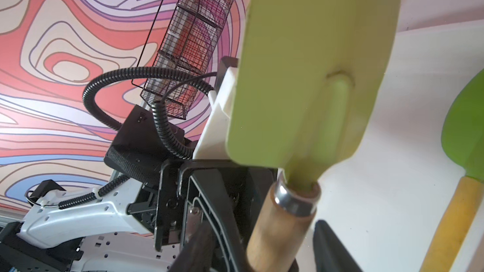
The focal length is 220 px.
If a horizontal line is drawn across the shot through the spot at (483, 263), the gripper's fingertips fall above it.
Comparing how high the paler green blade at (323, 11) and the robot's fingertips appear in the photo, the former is higher.
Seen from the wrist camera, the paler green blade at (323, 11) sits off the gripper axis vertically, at 8 centimetres up.
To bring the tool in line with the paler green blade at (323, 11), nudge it right.
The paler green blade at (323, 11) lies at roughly 6 centimetres from the camera.
